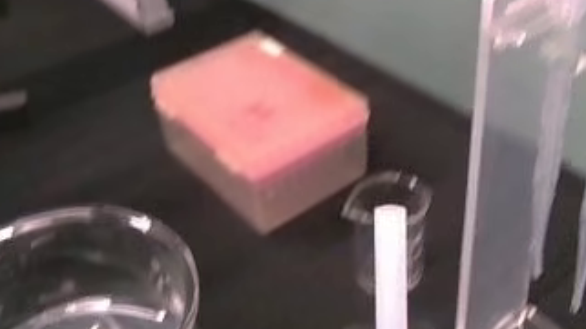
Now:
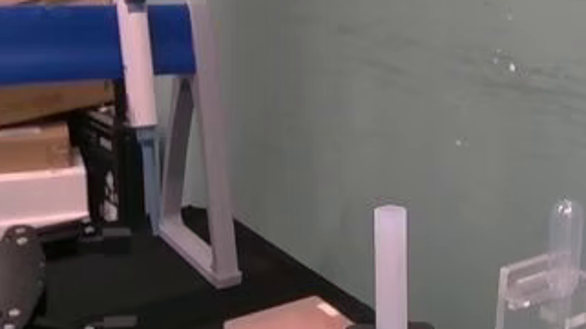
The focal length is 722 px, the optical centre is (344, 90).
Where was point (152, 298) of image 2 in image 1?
[73, 53]
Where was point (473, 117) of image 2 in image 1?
out of view
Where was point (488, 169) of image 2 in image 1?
out of view
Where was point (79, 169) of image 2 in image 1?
out of view
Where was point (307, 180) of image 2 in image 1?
out of view
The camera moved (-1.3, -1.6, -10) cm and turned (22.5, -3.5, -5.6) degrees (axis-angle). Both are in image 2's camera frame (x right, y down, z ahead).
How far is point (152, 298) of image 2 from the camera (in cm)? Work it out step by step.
Match in image 1: (73, 53)
Lens distortion: small
Corrected for the turn = (73, 53) rotated by (-22.5, 3.5, 5.6) degrees = (101, 318)
Parallax in x = 101 - 152 = -51 px
Pixels from centre = 101 - 344 = -243 px
Depth = (focal length * move right - pixels from centre * move ahead) / parallax = (722 * (-1.3) - (-243) * (-10)) / (-51) = (-938.6 - 2430) / (-51) = -3368.6 / (-51) = 66.1 cm
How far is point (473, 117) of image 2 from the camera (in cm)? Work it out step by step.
Match in image 1: out of view, so can't triangulate
Depth by eye: about 91.2 cm
